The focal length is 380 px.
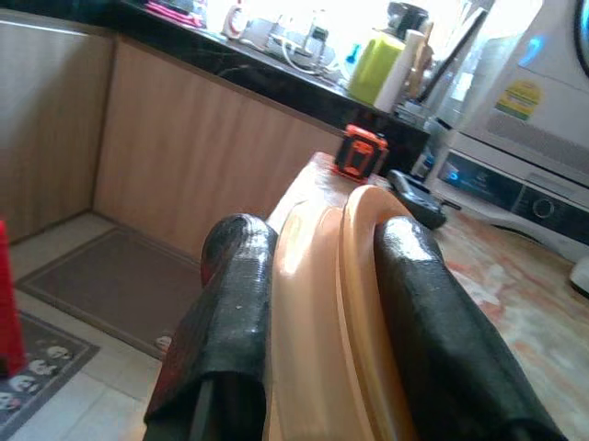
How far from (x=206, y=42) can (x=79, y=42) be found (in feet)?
1.094

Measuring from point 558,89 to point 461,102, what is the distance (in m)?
0.229

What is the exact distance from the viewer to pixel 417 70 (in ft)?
3.272

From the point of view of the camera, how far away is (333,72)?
129.0cm

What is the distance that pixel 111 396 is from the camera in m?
0.884

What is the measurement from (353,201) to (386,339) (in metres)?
0.034

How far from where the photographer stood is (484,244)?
2.220 feet

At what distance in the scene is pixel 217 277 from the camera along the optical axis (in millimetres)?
68

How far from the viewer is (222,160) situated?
115.5 centimetres

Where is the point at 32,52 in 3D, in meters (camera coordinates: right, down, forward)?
(-0.631, -0.401, 0.890)

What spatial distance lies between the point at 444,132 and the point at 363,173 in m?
0.436

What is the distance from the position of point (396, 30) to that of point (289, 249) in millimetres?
1247

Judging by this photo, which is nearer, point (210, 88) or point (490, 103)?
point (490, 103)

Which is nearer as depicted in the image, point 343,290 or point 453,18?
point 343,290

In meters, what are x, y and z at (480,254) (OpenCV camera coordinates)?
(0.300, 0.056, 0.614)

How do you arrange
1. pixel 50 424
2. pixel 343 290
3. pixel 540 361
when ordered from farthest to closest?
pixel 50 424, pixel 540 361, pixel 343 290

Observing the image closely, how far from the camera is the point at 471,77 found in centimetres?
98.8

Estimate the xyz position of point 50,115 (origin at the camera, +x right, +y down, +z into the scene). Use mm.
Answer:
(-672, -287, 1013)

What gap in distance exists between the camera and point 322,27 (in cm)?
128.3

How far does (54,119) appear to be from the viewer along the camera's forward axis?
103.7 centimetres

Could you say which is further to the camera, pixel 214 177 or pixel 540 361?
pixel 214 177

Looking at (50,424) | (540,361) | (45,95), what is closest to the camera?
(540,361)

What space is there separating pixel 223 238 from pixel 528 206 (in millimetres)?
989
